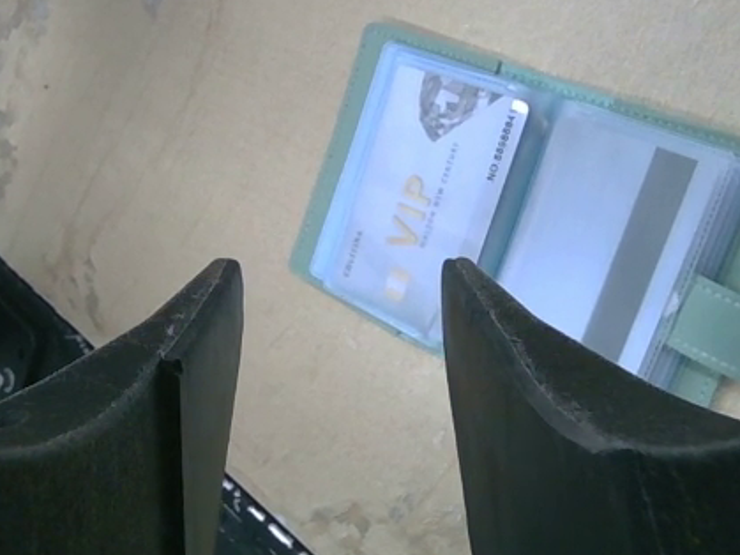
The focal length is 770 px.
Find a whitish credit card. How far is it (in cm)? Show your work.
Location: (451, 124)
Edges: (387, 311), (464, 82)
Size in pixels = sqrt((464 - 387)^2 + (311 - 82)^2) = 242 px
Physical size ≈ 8.5 cm
Distance from the camera = focal length * physical size / size in pixels = 770 * 8.5 / 242 = 27.0 cm
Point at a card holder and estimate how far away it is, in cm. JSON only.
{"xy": [726, 327], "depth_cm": 20.3}
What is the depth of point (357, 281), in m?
0.283
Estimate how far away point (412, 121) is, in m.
0.273
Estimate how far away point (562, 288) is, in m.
0.233
